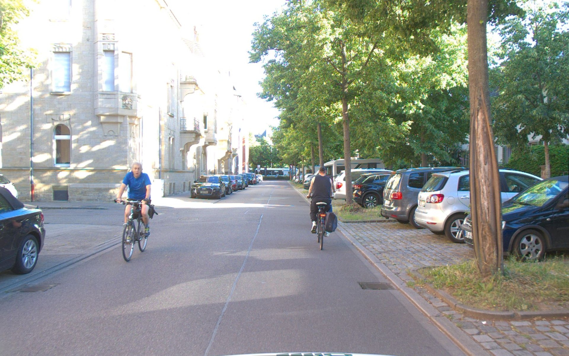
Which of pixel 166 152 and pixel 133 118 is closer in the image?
pixel 133 118

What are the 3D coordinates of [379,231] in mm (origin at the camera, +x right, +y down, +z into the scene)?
(2444, 1447, 12958)

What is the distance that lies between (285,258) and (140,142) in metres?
19.6

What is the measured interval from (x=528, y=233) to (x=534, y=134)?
916 centimetres

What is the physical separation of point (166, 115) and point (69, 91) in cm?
767

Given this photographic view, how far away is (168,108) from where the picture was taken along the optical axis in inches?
1298

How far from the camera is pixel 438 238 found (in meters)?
11.1

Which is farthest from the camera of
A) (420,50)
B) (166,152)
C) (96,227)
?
(166,152)

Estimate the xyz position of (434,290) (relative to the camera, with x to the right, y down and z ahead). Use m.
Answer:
(1.95, 1.47, 6.41)

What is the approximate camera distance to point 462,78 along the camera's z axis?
24217 mm

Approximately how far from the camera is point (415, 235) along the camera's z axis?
38.8 feet

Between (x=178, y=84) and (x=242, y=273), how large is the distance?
29824 millimetres

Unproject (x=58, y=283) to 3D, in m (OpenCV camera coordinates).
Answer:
(-3.44, 1.54, 7.13)

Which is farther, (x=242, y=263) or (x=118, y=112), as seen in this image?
(x=118, y=112)

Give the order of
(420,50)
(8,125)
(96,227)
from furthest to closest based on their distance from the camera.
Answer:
(8,125)
(96,227)
(420,50)

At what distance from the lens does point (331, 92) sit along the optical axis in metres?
18.5

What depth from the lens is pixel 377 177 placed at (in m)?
21.5

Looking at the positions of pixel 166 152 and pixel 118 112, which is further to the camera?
pixel 166 152

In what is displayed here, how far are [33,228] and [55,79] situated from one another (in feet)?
64.1

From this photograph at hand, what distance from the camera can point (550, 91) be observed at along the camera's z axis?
1445 centimetres

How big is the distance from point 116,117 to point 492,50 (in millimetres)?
21390

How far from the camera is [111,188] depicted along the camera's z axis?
24418 mm

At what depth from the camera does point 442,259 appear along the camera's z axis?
8.71 metres
